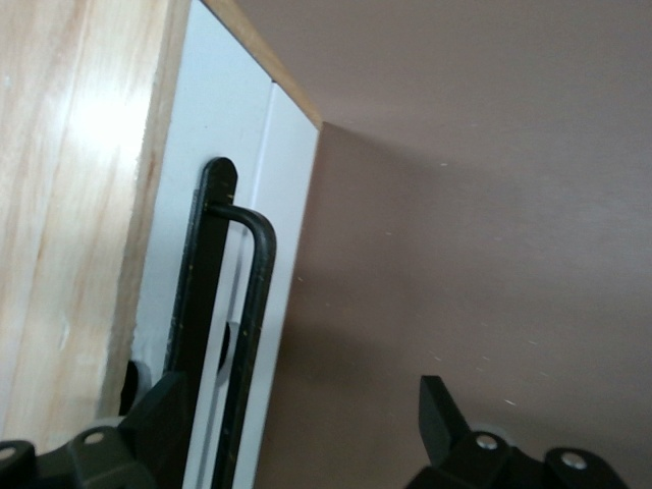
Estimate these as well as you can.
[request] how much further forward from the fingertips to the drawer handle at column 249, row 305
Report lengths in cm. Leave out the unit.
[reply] 1.5
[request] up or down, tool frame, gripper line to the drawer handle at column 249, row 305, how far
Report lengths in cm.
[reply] up: 3.6
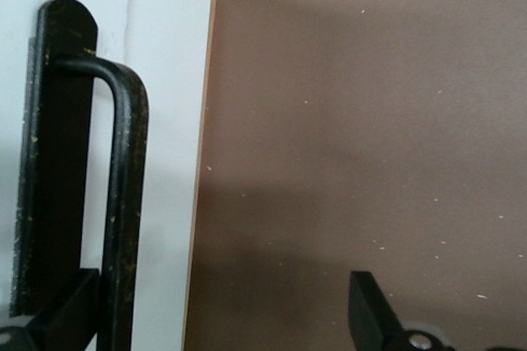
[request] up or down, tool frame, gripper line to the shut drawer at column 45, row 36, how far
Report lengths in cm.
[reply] up: 9.8
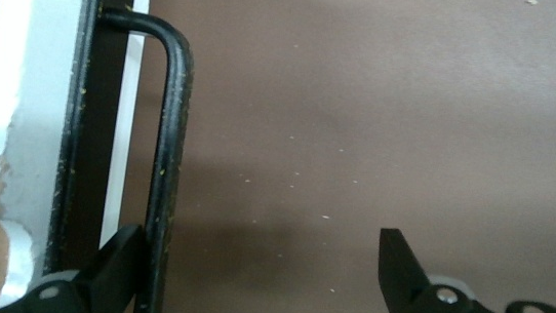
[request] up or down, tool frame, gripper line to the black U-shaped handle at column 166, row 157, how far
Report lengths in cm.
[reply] up: 4.5
